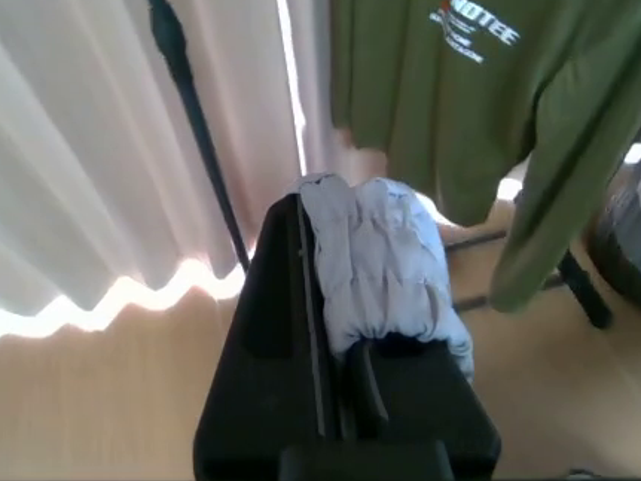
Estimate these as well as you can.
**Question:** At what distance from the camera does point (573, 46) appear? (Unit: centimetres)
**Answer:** ~47.9 cm.

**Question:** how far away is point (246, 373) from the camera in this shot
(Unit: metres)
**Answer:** ~0.082 m.

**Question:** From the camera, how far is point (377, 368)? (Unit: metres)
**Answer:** ~0.083 m.

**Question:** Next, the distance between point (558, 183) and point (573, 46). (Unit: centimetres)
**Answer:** ~18.1 cm.

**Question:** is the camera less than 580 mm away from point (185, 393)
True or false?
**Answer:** False.

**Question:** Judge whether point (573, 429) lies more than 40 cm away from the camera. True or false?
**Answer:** True.

